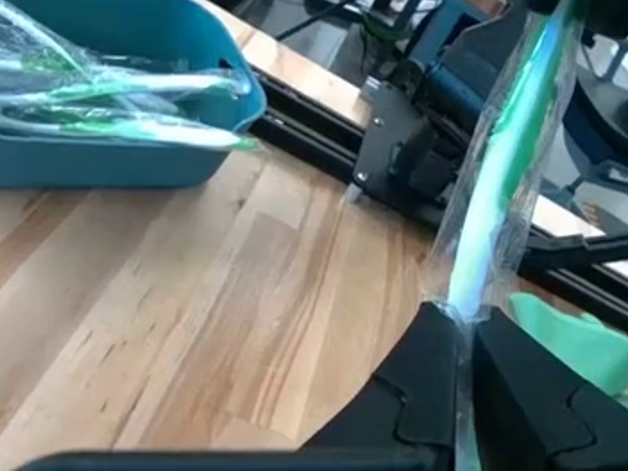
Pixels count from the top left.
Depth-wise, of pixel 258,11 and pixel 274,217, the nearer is pixel 274,217.
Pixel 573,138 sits 212 cm from the camera.
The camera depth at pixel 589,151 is 207 cm.
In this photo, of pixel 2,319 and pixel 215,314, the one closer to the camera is pixel 2,319.
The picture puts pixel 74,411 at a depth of 30 cm.
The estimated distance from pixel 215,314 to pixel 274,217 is 11 cm.
